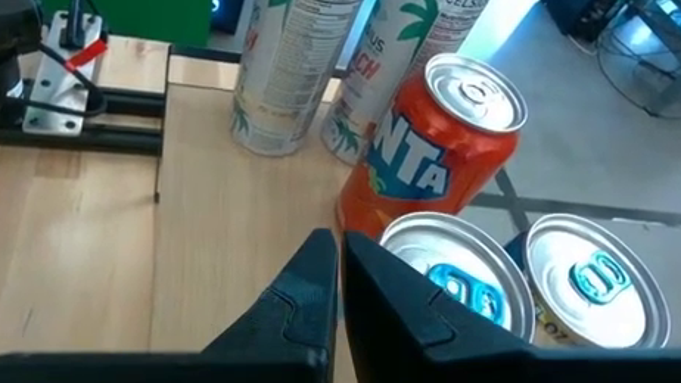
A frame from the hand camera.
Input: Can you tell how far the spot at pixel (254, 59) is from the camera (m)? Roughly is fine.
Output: Roughly 0.28 m.
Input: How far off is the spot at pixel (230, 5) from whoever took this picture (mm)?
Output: Roughly 1888 mm.
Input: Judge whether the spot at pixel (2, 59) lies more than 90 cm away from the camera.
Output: No.
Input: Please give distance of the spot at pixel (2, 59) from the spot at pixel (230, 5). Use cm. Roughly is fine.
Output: Roughly 166 cm.
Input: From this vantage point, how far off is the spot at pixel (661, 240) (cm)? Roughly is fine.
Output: Roughly 208 cm.
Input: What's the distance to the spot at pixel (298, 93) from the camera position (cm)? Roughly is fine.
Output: Roughly 28 cm.
